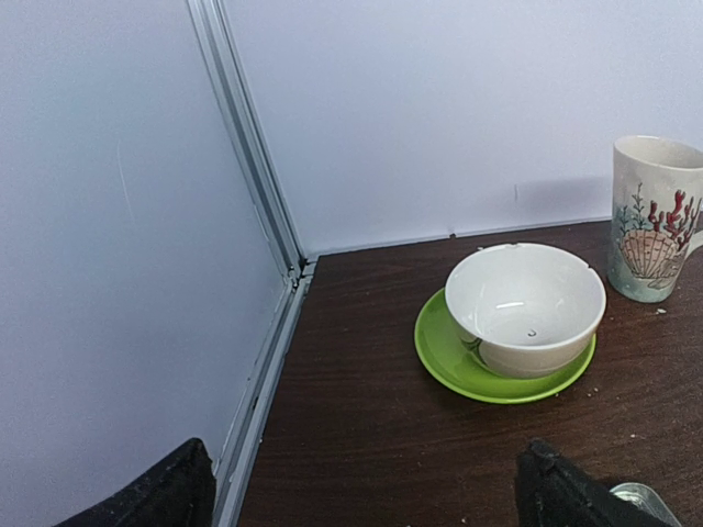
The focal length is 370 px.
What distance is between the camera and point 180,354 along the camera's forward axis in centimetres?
27.8

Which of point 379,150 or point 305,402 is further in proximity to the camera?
point 379,150

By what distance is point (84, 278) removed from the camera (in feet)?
0.628

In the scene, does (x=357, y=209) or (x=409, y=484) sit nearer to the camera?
(x=409, y=484)

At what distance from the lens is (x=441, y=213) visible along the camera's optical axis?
0.472 meters

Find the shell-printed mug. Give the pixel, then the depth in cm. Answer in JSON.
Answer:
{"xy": [654, 220], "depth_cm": 23.3}

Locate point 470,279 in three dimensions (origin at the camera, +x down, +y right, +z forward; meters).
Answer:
(0.004, 0.087, 0.285)

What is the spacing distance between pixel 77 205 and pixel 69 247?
0.096 feet

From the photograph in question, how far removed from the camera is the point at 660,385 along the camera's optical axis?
21.1cm

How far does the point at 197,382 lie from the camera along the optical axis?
11.48 inches

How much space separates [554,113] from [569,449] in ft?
1.216

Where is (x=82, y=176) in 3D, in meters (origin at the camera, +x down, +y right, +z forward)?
(-0.066, -0.187, 0.194)

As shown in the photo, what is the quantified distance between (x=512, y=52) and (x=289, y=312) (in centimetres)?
40.5

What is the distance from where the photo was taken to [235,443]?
283mm

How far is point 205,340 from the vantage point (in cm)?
31.7

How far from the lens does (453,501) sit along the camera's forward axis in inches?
7.71

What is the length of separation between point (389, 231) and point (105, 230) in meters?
0.355

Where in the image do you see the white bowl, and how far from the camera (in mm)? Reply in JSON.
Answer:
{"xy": [526, 309], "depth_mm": 289}

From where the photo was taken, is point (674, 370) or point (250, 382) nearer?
point (674, 370)
